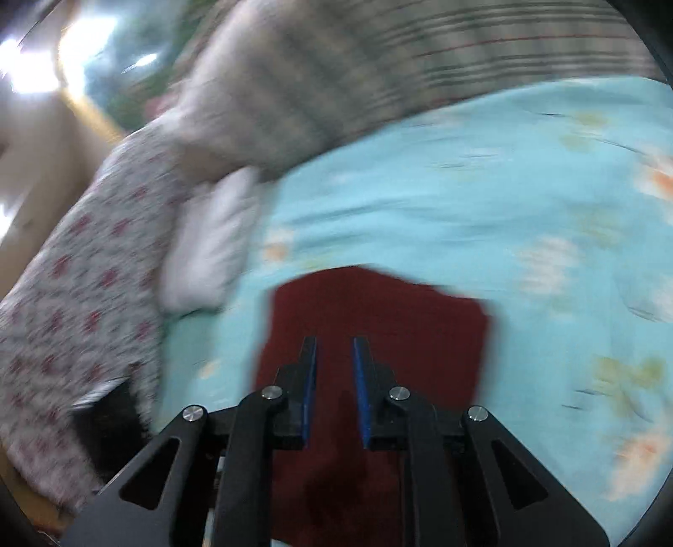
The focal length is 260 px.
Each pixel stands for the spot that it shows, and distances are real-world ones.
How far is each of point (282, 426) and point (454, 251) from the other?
23.1cm

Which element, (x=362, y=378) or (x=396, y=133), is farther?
(x=396, y=133)

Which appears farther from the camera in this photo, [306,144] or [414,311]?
[306,144]

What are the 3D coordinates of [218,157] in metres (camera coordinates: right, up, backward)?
(-0.280, 0.291, -0.538)

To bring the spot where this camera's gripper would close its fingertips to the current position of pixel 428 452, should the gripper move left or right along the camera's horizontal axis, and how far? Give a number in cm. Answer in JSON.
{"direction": "right", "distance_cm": 2.3}

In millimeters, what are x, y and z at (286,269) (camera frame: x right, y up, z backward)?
(-74, 12, -405)

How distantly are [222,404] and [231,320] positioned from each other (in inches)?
5.81

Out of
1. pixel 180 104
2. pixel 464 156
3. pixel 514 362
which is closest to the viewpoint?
pixel 514 362

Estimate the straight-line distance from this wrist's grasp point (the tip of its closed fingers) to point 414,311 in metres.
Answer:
0.10

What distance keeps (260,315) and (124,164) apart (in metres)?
0.56

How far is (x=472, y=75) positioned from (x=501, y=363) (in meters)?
0.34

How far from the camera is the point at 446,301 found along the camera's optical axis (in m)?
0.20

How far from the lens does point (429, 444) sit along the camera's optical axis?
2.08 inches

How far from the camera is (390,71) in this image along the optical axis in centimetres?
27.0

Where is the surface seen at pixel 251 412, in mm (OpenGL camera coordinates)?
(-24, -40, -66)

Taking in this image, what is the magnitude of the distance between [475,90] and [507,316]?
29.4 cm

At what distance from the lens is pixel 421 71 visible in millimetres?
253

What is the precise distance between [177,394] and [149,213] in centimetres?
43.2

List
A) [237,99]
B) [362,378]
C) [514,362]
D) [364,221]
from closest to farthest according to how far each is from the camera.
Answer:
[362,378] → [514,362] → [364,221] → [237,99]

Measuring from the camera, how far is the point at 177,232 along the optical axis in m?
0.61

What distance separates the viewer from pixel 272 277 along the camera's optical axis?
41.6 cm

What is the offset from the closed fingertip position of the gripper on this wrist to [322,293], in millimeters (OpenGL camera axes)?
(-11, 21, -118)

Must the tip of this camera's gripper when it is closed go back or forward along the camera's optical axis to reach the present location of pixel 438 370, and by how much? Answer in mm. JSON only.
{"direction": "forward", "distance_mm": 42}

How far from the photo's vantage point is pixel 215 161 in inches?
21.96

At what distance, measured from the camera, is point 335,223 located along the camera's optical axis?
0.37m

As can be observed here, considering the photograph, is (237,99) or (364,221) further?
(237,99)

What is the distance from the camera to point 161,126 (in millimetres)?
554
